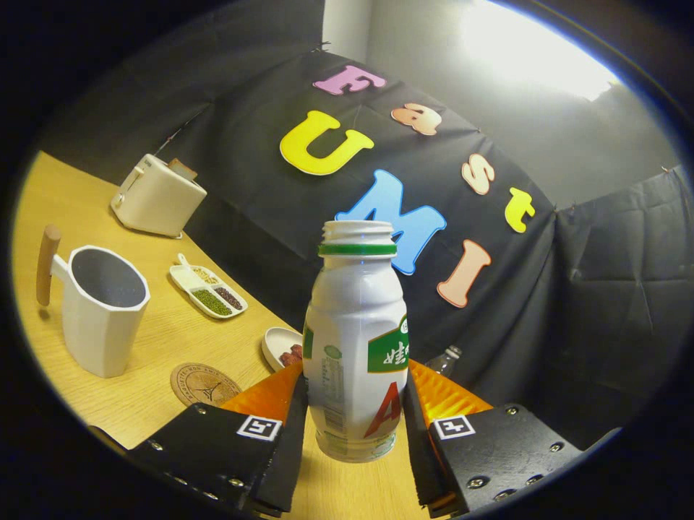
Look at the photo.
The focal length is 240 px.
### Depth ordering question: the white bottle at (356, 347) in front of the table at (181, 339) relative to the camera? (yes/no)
yes

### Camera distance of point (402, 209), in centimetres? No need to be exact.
88 centimetres

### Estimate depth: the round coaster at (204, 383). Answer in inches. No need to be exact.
8 inches

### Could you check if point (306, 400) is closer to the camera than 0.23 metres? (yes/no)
yes

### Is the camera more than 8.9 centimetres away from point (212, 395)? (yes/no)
yes

